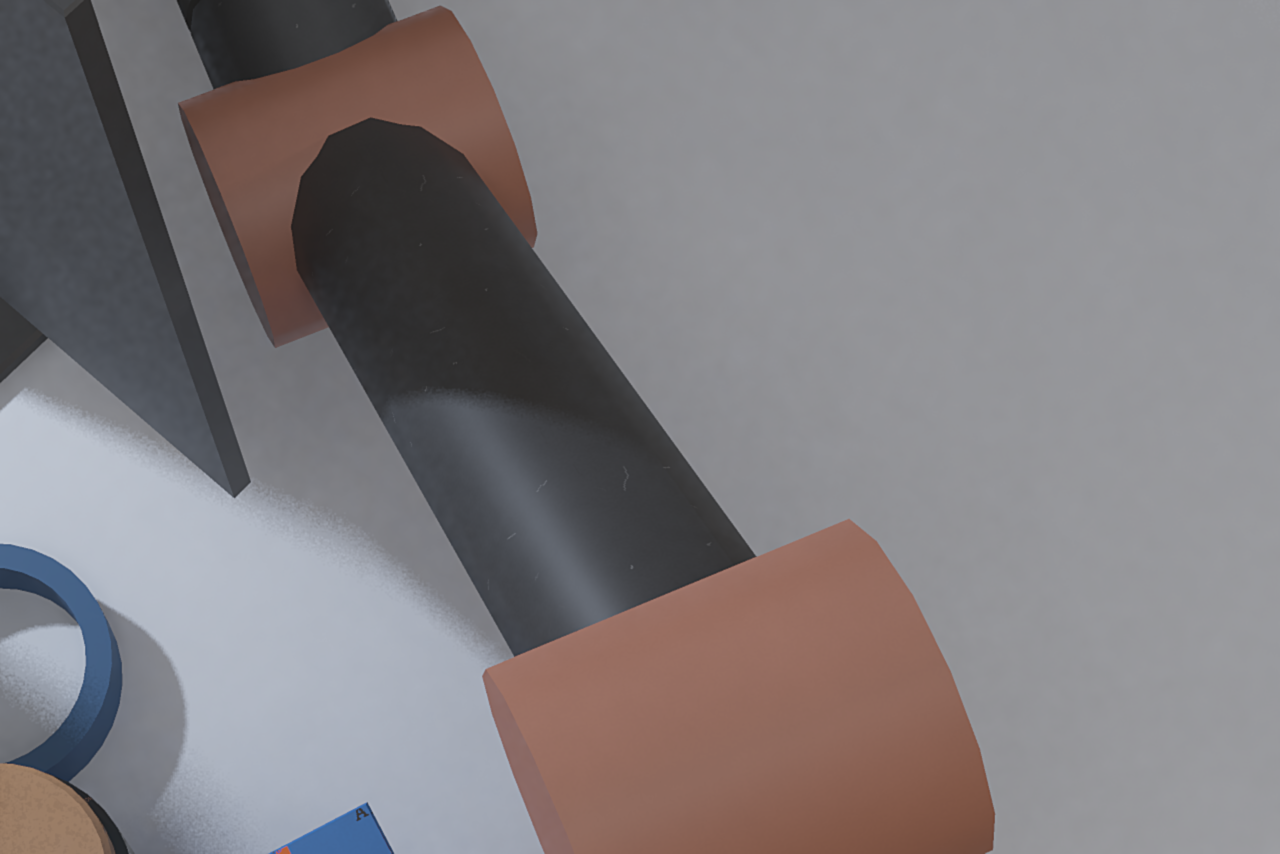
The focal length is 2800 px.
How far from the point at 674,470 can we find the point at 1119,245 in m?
0.454

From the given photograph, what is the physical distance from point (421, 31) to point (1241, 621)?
38.9cm

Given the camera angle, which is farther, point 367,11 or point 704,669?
point 367,11

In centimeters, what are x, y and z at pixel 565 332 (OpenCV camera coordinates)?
(-2.0, -2.5, 75.5)

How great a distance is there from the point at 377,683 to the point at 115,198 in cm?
33.2

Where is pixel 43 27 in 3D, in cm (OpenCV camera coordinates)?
(-14.3, -9.6, 67.1)

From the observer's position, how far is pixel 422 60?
0.876 metres

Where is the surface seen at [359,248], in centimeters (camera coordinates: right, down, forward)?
(-8.2, -5.2, 81.5)

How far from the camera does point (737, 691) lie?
0.606 metres

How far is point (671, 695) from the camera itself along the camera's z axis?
60.5 centimetres

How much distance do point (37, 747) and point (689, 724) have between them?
0.461 m

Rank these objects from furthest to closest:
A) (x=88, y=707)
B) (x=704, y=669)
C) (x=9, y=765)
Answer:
(x=88, y=707), (x=9, y=765), (x=704, y=669)

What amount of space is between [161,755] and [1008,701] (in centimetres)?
31.2

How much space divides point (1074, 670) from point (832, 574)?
0.438 meters

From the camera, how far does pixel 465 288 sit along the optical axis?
774mm

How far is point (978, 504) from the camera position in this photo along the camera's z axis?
1066 millimetres

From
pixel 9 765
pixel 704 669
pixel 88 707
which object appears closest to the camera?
pixel 704 669

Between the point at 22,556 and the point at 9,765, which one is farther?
the point at 22,556

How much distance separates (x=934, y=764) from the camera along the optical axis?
1.996ft

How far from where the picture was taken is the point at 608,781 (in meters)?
0.598

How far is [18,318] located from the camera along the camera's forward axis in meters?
1.081

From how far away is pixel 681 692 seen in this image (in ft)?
1.987

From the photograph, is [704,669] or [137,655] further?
[137,655]
